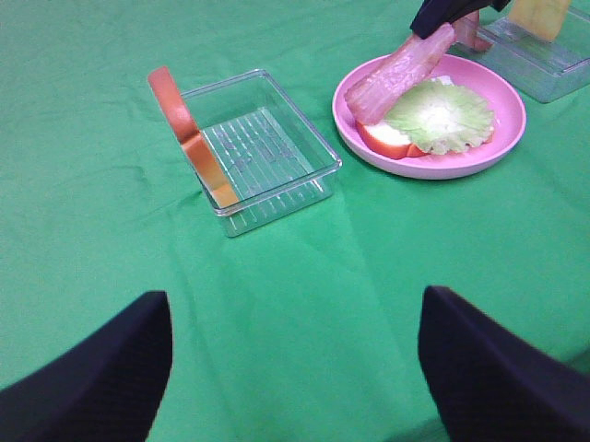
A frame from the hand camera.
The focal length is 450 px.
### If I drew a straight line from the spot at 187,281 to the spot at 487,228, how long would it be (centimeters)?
28.6 centimeters or so.

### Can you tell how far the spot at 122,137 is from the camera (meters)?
The depth is 0.555 meters.

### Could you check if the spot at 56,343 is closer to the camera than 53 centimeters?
Yes.

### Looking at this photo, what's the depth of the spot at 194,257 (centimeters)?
Looks like 43.2 centimeters.

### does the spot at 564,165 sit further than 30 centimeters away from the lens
Yes.

